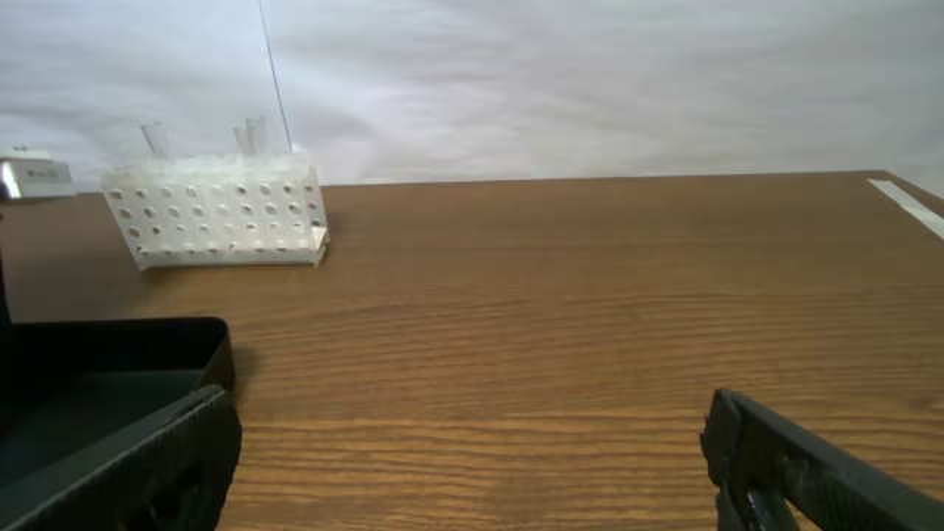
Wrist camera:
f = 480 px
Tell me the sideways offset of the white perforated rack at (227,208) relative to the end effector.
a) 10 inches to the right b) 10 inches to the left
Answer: b
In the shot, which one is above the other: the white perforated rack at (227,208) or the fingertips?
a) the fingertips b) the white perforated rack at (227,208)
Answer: b
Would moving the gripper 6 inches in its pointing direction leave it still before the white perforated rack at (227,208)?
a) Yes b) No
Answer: a
